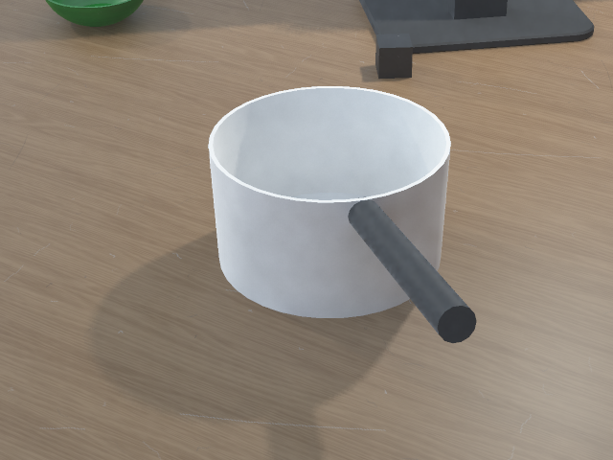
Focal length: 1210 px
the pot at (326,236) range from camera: 0.80 meters.
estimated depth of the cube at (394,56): 1.14 meters.
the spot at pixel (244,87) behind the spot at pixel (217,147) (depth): 0.27 meters.
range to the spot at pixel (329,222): 0.79 meters.
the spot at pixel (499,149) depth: 1.03 meters.
